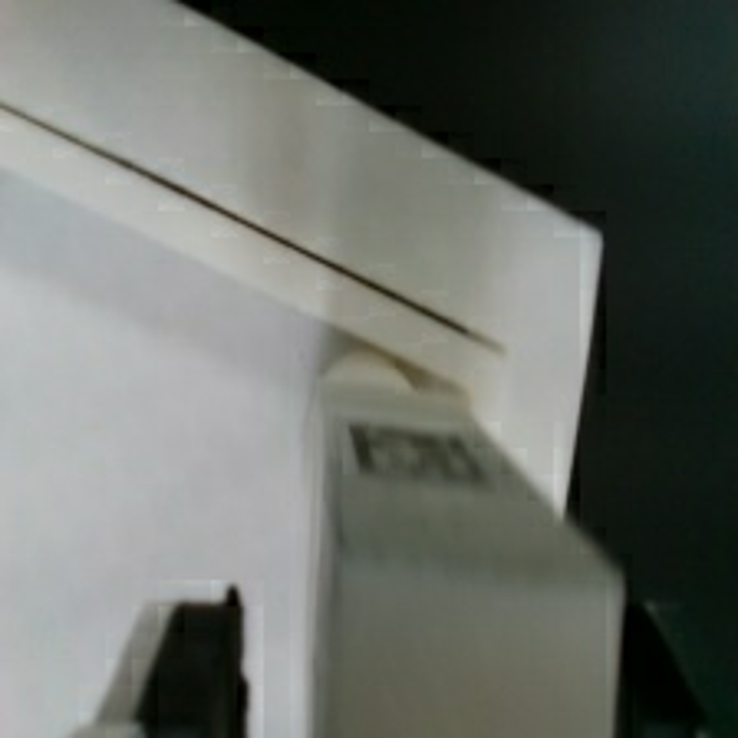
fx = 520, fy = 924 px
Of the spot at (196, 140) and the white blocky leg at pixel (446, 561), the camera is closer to the white blocky leg at pixel (446, 561).
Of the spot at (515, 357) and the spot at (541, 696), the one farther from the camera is the spot at (515, 357).
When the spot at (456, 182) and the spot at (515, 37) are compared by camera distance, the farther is the spot at (515, 37).
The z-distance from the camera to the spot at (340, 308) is 11.8 cm.
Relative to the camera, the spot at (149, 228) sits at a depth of 11.1 cm.
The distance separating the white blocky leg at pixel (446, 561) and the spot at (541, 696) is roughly 1.7 cm.
